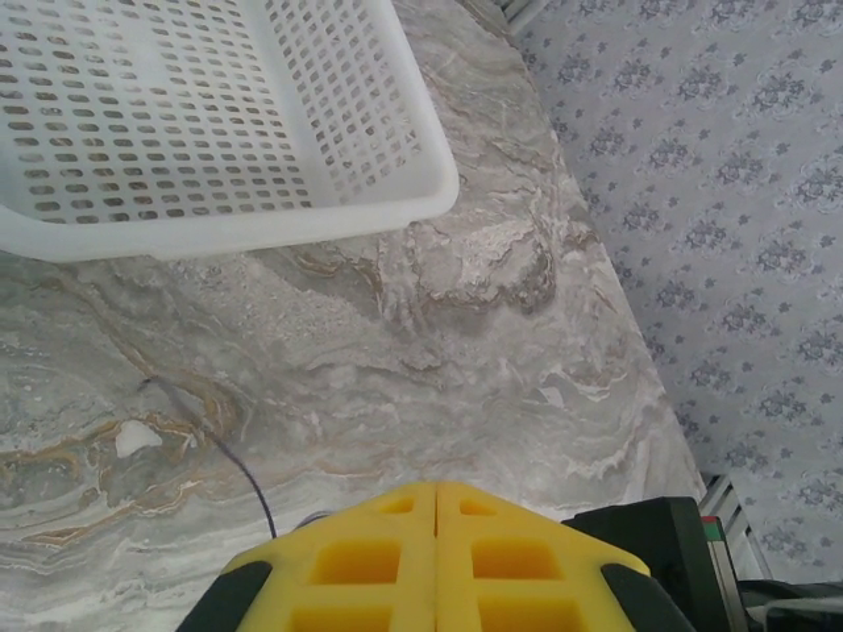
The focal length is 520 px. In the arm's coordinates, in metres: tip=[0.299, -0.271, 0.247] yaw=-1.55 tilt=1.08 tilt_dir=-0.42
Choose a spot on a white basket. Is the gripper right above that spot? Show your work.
White basket: at (177, 128)
Where the gripper would land: (142, 552)
Offset right in the image ≈ -0.043 m (measured parallel to the ground, though from here the point appears right of the landing spot)
Offset up in the image ≈ 0.248 m
Image right, in the arm's axes = (cos(yaw), sin(yaw)) = (cos(-1.55), sin(-1.55)) = (0.021, -1.000)
Image up, in the arm's axes = (-sin(yaw), cos(yaw)) = (1.000, 0.021)
Move = offset right × image right + offset up × image up = -0.043 × (0.021, -1.000) + 0.248 × (1.000, 0.021) = (0.247, 0.048) m
Goal = tip + move = (0.299, -0.271) + (0.247, 0.048) = (0.546, -0.223) m
Distance to move = √(0.247² + 0.048²) = 0.252 m
Lined up (within 0.02 m)? 0.252 ≥ 0.02, so no
